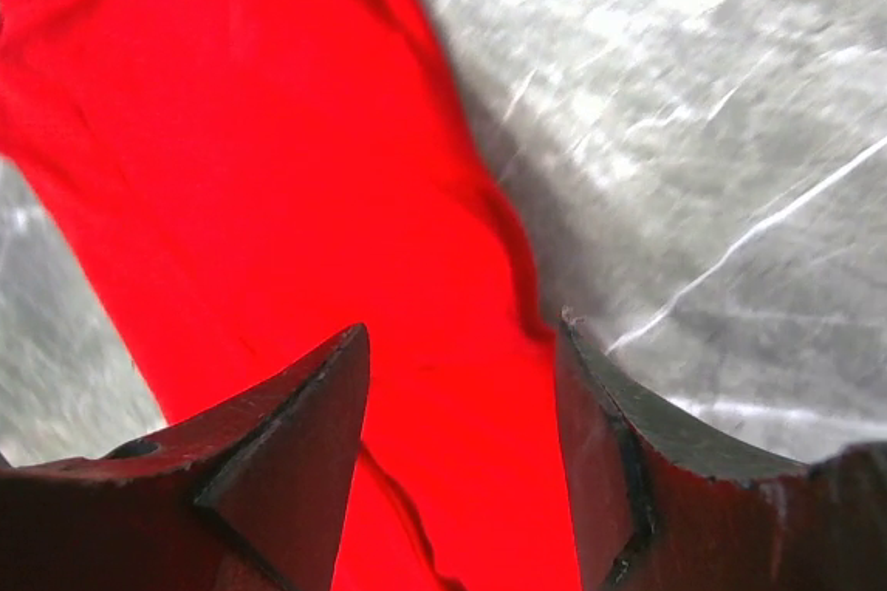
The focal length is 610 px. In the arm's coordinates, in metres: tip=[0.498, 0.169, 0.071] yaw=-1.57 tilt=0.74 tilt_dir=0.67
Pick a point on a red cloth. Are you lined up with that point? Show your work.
Red cloth: at (223, 98)
Where the gripper would land, going straight down: (530, 289)
Gap right in the picture ~ -0.125 m
Gap up in the picture ~ 0.052 m
Picture right, in the arm's axes = (cos(yaw), sin(yaw)) = (cos(-1.57), sin(-1.57)) = (0.001, -1.000)
Picture up, in the arm's axes = (-sin(yaw), cos(yaw)) = (1.000, 0.001)
Move = gap right * picture right + gap up * picture up = -0.125 * (0.001, -1.000) + 0.052 * (1.000, 0.001) = (0.052, 0.125) m
Target = tip + move = (0.498, 0.169) + (0.052, 0.125) = (0.550, 0.294) m
Length of the move = sqrt(0.052**2 + 0.125**2) = 0.135 m
Lined up (within 0.02 m)? 0.135 >= 0.02, so no
